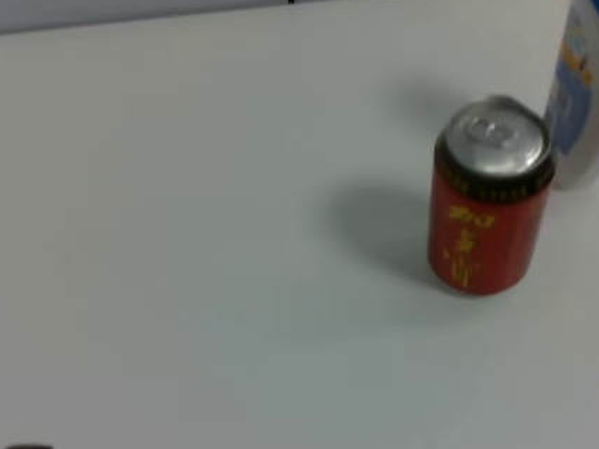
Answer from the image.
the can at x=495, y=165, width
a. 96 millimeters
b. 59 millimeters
b

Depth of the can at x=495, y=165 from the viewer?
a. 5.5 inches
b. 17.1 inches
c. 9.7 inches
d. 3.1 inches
b

